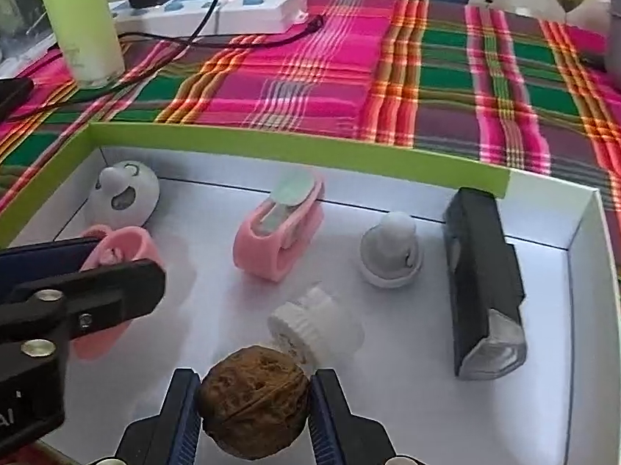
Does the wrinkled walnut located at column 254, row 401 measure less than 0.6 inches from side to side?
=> no
